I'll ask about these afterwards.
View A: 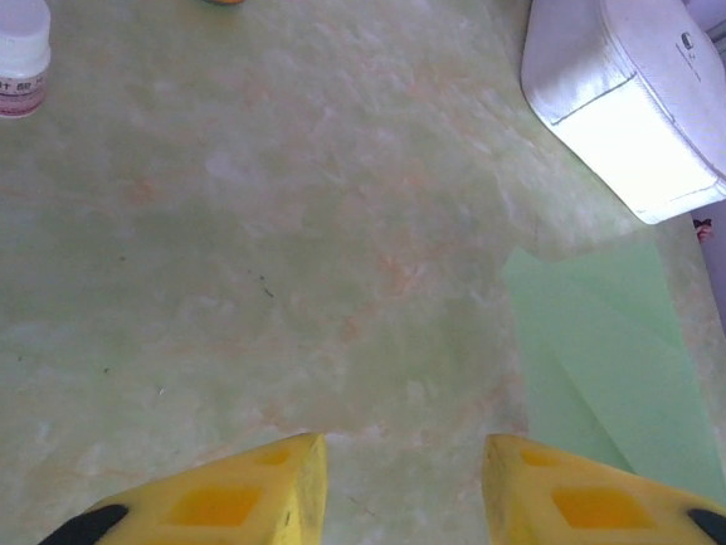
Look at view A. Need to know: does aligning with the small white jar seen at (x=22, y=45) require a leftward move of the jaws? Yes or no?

yes

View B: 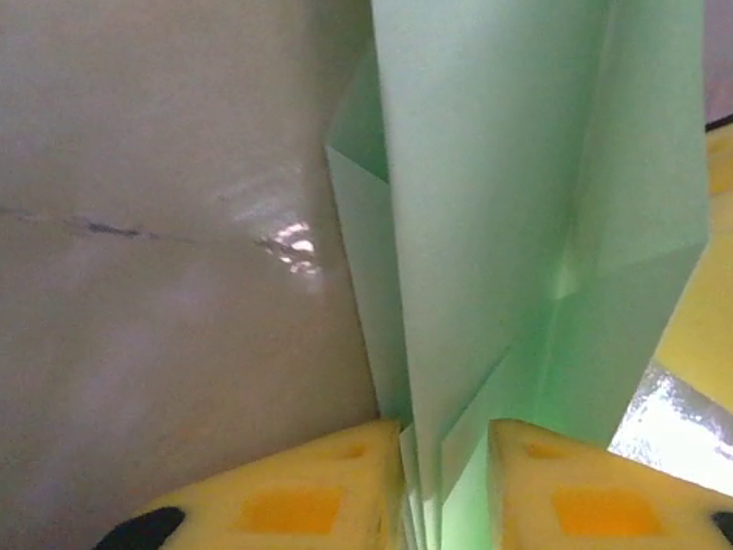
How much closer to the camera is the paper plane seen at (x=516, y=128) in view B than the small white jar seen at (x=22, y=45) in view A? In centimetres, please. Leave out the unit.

7.7

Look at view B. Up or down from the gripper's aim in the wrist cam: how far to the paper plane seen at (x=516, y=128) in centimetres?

up 4.0

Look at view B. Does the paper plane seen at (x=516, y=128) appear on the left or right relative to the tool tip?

right

